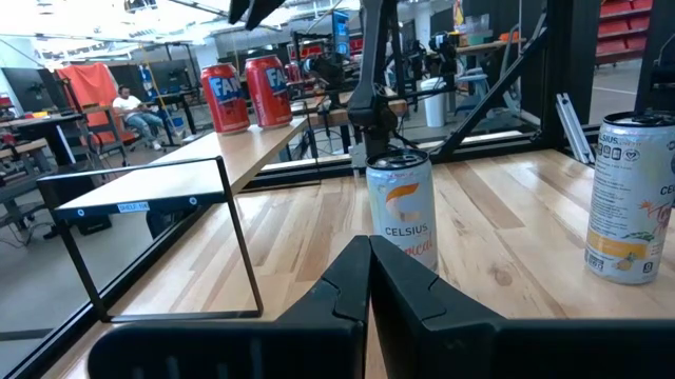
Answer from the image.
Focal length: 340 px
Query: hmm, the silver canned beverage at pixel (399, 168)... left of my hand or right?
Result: Right
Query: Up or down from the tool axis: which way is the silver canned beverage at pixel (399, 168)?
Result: Down
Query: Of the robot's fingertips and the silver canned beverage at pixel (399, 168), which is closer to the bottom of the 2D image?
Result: The robot's fingertips
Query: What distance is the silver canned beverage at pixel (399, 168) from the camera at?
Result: 27.9 cm
